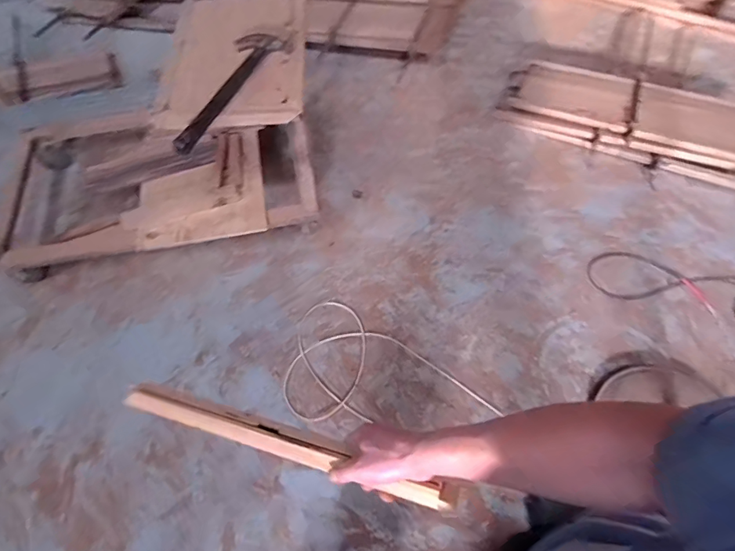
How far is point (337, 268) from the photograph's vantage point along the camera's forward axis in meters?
1.614

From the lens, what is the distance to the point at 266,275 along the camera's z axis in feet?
5.352

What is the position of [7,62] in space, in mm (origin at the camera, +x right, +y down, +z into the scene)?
(-1670, -990, 1873)

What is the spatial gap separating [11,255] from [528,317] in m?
1.771

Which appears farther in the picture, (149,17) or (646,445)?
(149,17)

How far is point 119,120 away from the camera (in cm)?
181.0

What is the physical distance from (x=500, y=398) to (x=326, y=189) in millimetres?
988

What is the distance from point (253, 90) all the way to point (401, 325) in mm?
870

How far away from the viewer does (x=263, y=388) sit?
1.361 metres

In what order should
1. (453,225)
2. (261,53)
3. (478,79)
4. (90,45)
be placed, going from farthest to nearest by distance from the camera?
(90,45) → (478,79) → (453,225) → (261,53)

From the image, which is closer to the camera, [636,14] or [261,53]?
[261,53]

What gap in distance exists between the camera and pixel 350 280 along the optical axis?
1595 mm

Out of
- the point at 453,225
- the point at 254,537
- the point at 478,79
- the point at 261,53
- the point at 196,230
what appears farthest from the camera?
the point at 478,79

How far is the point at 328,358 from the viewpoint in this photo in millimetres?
1413

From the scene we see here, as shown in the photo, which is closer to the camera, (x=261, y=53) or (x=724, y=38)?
(x=261, y=53)

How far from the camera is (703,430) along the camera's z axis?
286mm

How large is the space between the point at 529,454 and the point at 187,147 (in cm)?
81.3

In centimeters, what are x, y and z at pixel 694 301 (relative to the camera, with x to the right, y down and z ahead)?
(105.2, 8.6, 152.7)

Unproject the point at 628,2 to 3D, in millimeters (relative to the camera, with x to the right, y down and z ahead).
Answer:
(1230, -1301, 2207)

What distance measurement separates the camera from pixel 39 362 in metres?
1.341

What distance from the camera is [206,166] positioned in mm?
1489

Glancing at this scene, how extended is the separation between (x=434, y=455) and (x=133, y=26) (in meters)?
2.616

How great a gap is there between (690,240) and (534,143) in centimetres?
65.5
